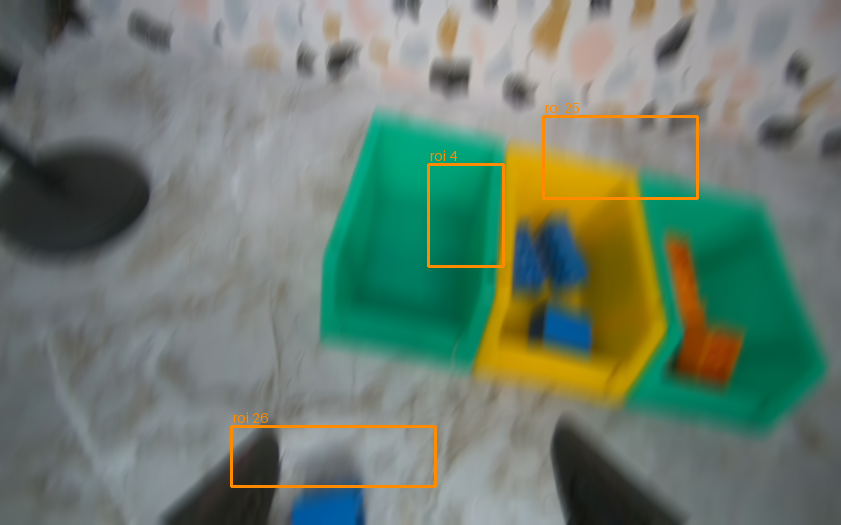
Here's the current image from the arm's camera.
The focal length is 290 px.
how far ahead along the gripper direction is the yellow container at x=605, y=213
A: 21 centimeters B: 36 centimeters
A
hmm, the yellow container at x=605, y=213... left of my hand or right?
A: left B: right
B
